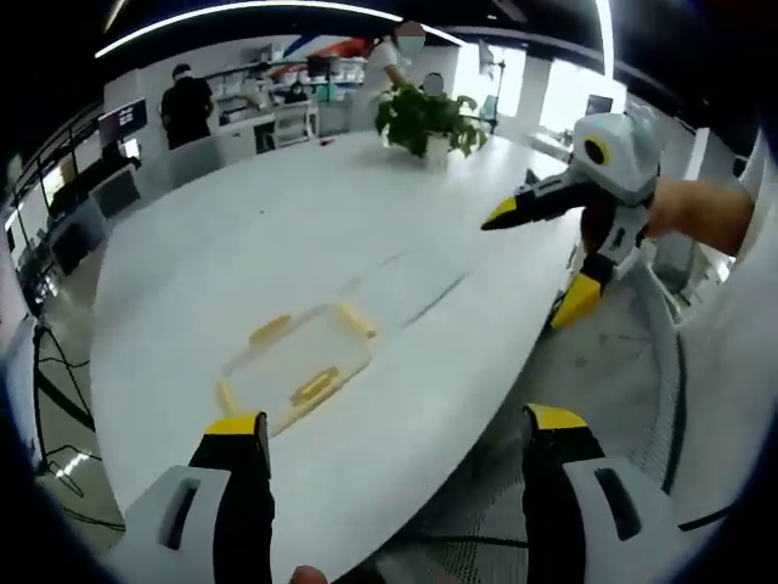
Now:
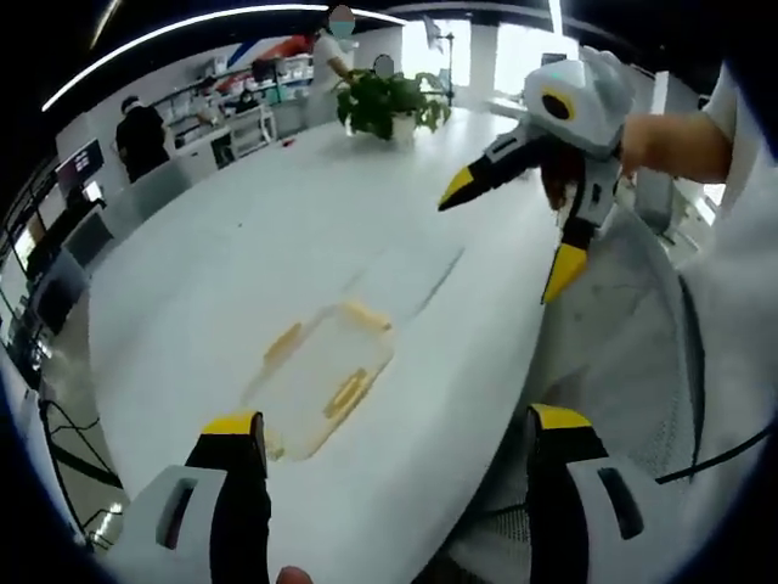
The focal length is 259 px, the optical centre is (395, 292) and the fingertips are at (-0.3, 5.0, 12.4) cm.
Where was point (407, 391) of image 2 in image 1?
[376, 398]
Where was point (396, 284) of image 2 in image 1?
[393, 295]
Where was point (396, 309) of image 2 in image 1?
[388, 319]
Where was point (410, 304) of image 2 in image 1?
[402, 317]
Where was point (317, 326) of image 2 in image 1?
[306, 321]
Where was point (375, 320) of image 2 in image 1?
[359, 325]
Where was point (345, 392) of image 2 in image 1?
[314, 386]
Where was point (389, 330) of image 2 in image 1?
[373, 337]
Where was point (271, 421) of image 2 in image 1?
[241, 396]
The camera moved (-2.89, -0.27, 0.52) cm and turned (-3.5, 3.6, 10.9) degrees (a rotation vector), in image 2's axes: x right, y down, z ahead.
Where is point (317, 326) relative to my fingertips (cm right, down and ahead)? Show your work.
Same point in image 1: (306, 321)
Lens distortion: small
Without the rotation = (306, 321) rotated by (3.5, -3.6, -10.9) degrees = (294, 324)
Parallax in x = 294 - 317 = -23 px
Pixels from centre = 294 - 395 = -101 px
Depth = (focal length * move right - pixels from centre * move ahead) / parallax = (259 * (-2.89) - (-101) * 0.52) / (-23) = (-748.51 - (-52.52)) / (-23) = -695.99 / (-23) = 30.3 cm
Right of the camera ≈ -9.5 cm
Down from the camera ≈ 4.2 cm
From the fingertips = (right, down, depth) - fingertips = (-9.5, 4.2, 30.3) - (-0.3, 5.0, 12.4) = (-9.2, -0.8, 17.9) cm
Between the fingers? no
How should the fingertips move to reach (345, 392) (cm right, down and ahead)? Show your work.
Same point in image 1: (314, 386)
Lens distortion: too large to triangulate
Estimated depth ≈ 22.3 cm
Right of the camera ≈ -4.6 cm
Down from the camera ≈ 9.2 cm
From the fingertips = (right, down, depth) - fingertips = (-4.6, 9.2, 22.3) - (-0.3, 5.0, 12.4) = (-4.3, 4.2, 9.9) cm
Between the fingers? no
